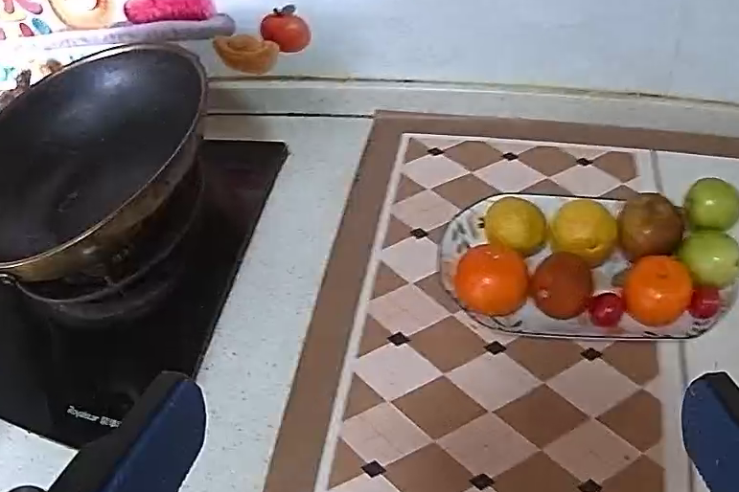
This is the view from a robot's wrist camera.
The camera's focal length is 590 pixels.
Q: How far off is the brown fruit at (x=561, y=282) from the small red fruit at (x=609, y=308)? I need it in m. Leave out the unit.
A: 0.051
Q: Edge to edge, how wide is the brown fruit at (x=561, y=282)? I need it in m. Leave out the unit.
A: 0.052
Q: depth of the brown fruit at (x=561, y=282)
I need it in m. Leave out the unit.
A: 0.469
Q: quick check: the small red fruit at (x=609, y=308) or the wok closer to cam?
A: small red fruit
